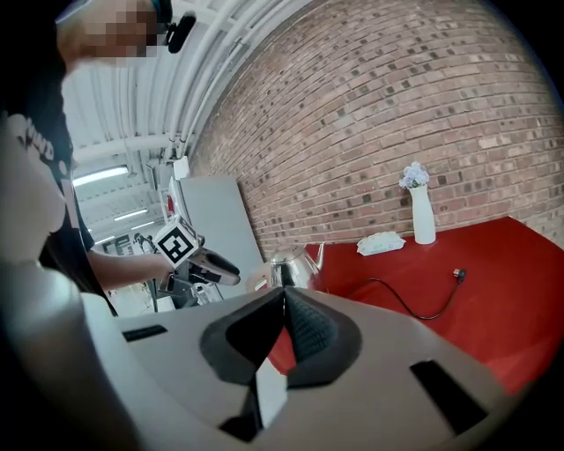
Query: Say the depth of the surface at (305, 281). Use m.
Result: 0.313 metres from the camera.
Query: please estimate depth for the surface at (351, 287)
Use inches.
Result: It's about 15.0 inches away.
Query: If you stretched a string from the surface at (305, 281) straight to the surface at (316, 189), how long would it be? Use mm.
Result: Close to 598 millimetres.
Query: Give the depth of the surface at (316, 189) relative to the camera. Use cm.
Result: That's 78.0 centimetres.
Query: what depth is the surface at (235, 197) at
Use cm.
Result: 115.8 centimetres or so.
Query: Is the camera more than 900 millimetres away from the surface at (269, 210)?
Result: Yep
